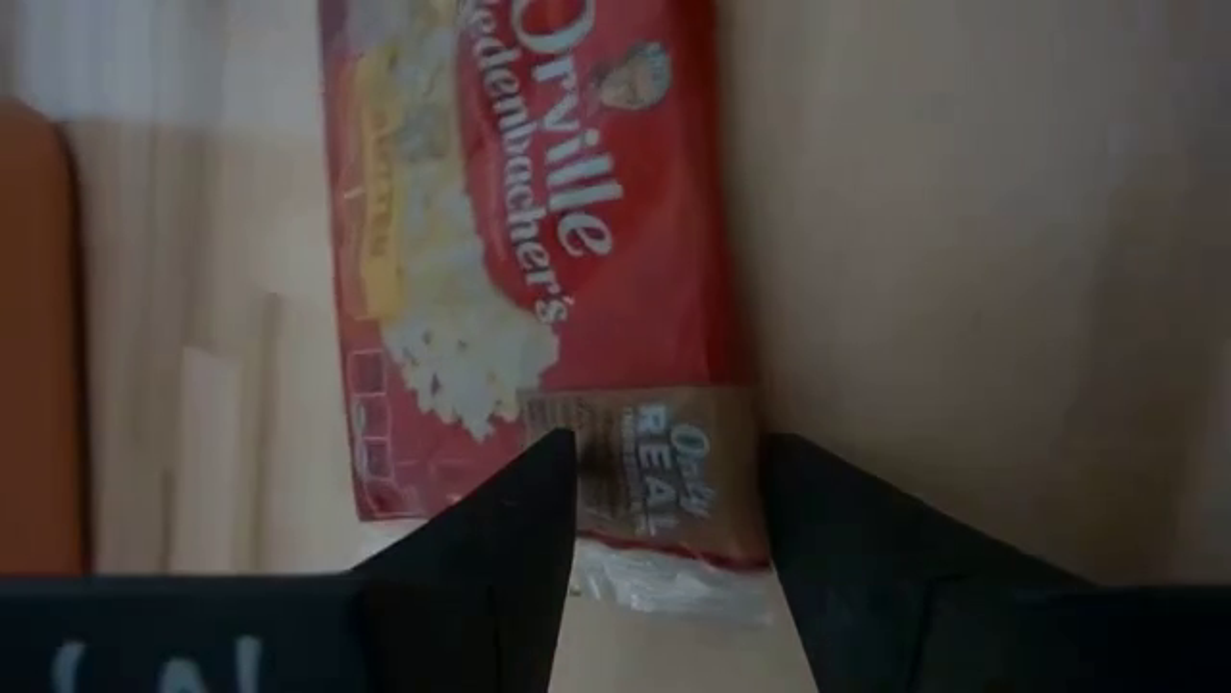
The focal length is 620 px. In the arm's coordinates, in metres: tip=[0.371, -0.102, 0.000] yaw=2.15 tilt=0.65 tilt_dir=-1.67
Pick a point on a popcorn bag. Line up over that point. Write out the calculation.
Popcorn bag: pixel (535, 316)
Spot straight below the gripper: (677, 460)
Error right in the picture ≈ -0.027 m
Error up in the picture ≈ 0.026 m
Picture right, in the arm's axes = (cos(yaw), sin(yaw)) = (cos(2.15), sin(2.15)) = (-0.547, 0.837)
Picture up, in the arm's axes = (-sin(yaw), cos(yaw)) = (-0.837, -0.547)
Move = error right × picture right + error up × picture up = -0.027 × (-0.547, 0.837) + 0.026 × (-0.837, -0.547) = (-0.007, -0.037) m
New position = tip + move = (0.371, -0.102) + (-0.007, -0.037) = (0.364, -0.139) m
Length of the move = √((-0.007)² + (-0.037)²) = 0.038 m
Lined up to begin with (within 0.02 m)? 0.038 ≥ 0.02, so no
